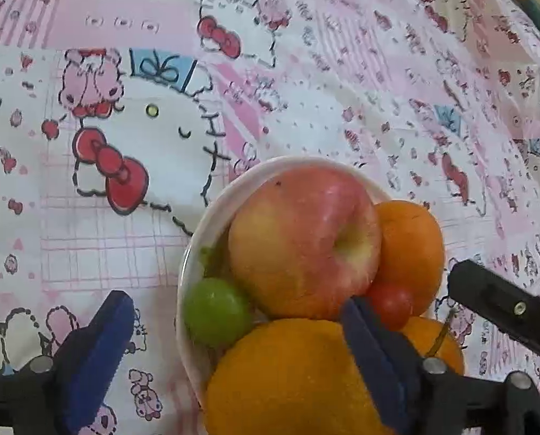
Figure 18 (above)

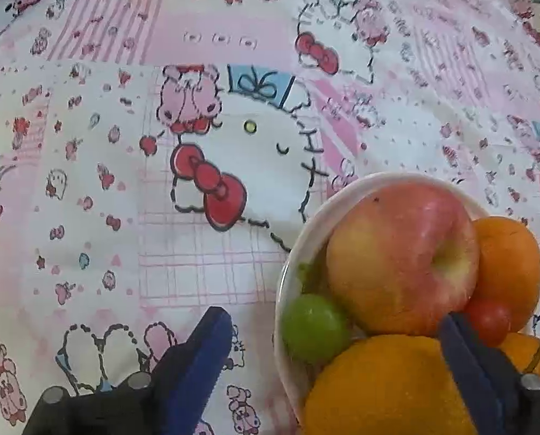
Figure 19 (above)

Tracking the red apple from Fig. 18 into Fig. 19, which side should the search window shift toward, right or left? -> right
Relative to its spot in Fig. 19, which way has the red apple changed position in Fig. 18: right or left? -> left
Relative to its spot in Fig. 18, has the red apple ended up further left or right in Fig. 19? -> right
